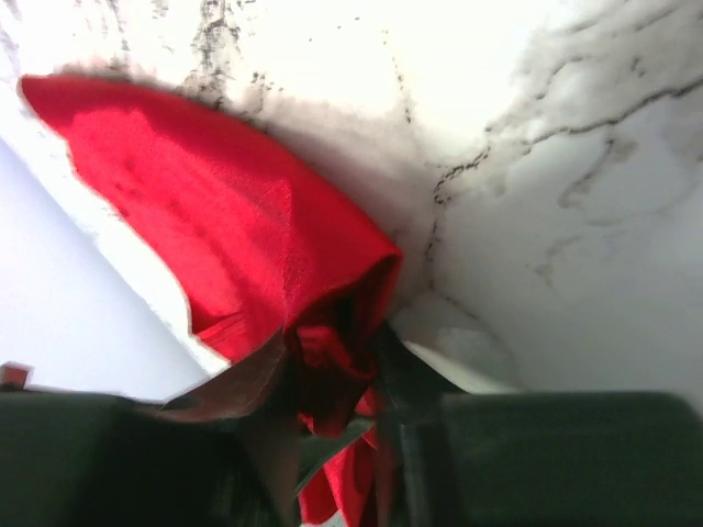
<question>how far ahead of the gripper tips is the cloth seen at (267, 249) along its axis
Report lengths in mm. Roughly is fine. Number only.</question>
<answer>25</answer>
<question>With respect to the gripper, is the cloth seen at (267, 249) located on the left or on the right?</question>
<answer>left</answer>
